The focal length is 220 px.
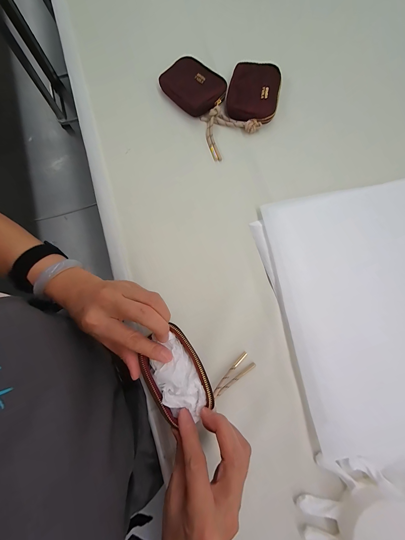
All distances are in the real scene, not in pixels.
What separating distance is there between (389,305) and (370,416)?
0.165m

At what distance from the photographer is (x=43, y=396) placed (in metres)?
0.149

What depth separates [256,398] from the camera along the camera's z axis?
0.965 ft

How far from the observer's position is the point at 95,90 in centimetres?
41.1

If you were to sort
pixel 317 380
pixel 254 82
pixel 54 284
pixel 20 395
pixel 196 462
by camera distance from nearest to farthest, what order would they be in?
pixel 20 395 → pixel 196 462 → pixel 54 284 → pixel 317 380 → pixel 254 82

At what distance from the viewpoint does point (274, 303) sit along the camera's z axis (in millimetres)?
321

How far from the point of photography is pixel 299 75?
662 millimetres

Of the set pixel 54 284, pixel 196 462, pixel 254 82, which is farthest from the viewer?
pixel 254 82

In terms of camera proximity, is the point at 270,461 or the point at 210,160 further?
the point at 210,160

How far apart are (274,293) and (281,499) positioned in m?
0.265

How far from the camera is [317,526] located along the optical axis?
26.9cm

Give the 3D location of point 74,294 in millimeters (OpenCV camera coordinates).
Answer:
(-155, 29, 263)

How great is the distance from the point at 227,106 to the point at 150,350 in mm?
405

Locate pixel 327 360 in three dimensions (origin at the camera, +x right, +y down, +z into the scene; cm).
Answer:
(18.8, 13.5, 32.5)

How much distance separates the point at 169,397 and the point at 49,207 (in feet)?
5.186

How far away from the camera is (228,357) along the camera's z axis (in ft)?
1.024

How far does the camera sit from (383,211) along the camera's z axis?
34.2 cm

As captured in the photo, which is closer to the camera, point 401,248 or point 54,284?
point 54,284

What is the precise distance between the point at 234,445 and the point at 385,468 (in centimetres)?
22.6

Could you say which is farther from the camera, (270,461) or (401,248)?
(401,248)

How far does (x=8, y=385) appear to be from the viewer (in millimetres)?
138

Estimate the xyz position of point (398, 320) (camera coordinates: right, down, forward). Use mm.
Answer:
(304, 79, 337)

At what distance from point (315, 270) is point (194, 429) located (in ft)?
0.937
